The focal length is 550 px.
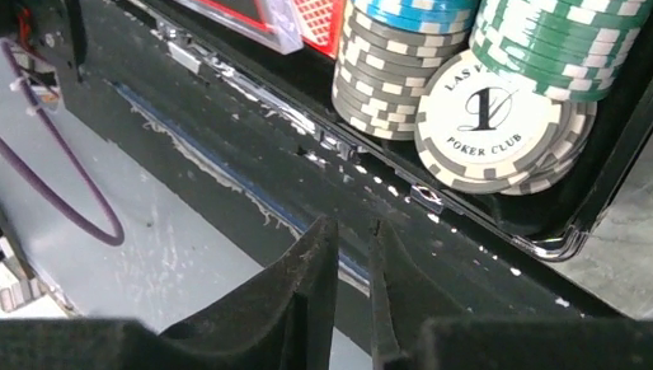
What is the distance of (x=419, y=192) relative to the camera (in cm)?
23.8

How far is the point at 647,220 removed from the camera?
0.172 meters

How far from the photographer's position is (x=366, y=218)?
271 mm

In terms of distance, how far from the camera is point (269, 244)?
0.336 metres

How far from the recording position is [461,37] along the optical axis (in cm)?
15.7

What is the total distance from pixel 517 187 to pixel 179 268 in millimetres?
354

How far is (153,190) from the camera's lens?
0.426 m

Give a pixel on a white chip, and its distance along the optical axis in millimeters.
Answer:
[487,121], 148 millimeters

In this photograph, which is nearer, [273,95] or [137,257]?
[273,95]

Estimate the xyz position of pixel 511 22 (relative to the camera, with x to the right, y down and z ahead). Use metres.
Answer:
(0.044, -0.039, 0.126)

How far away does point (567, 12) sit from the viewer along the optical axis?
116 mm

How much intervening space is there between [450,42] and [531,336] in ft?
0.442

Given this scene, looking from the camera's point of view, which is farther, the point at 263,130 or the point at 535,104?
the point at 263,130

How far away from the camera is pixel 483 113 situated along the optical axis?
0.150 meters

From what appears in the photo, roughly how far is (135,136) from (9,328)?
1.266 feet

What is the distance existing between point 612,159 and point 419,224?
0.387 feet

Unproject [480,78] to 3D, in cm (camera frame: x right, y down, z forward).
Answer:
(4.4, -3.0, 15.2)

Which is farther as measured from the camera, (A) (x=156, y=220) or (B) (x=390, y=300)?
(A) (x=156, y=220)
